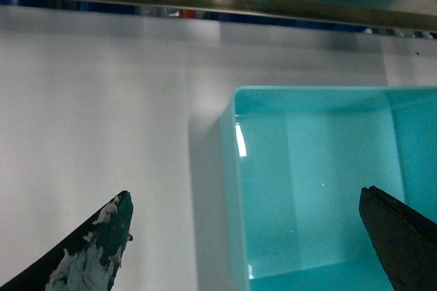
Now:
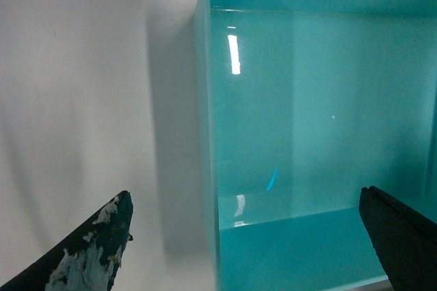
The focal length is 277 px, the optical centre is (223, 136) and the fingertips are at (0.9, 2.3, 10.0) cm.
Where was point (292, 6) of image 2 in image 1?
[283, 110]
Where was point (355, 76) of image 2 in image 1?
[333, 152]
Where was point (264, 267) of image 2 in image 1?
out of view
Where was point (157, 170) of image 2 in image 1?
[194, 230]
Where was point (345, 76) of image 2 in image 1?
[326, 153]
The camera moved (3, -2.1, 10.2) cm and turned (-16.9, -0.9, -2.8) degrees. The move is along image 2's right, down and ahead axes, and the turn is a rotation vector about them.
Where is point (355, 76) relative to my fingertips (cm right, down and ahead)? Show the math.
Same point in image 1: (333, 152)
Lens distortion: small
Without the rotation = (333, 152) rotated by (16.9, 0.9, 2.8) degrees = (342, 75)
Parallax in x = 342 - 355 = -13 px
Pixels from centre = 342 - 223 = 119 px
Depth = (focal length * move right - pixels from centre * move ahead) / parallax = (277 * 3 - 119 * 10.2) / (-13) = (831 - 1213.8) / (-13) = -382.8 / (-13) = 29.4 cm
Right of the camera: about 14.1 cm
Down from the camera: about -6.5 cm
Offset = (right, down, depth) - fingertips = (14.1, -6.5, 29.4) - (0.9, 2.3, 10.0) = (13.2, -8.8, 19.4) cm
Between the fingers? no
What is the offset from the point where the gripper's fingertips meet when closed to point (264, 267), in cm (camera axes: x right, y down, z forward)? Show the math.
Same point in image 1: out of view, so can't triangulate
Depth: about 22.9 cm
Right of the camera: about 3.4 cm
Down from the camera: about 11.0 cm
Offset = (right, down, depth) - fingertips = (3.4, 11.0, 22.9) - (0.9, 2.3, 10.0) = (2.5, 8.7, 12.9) cm
Between the fingers? no
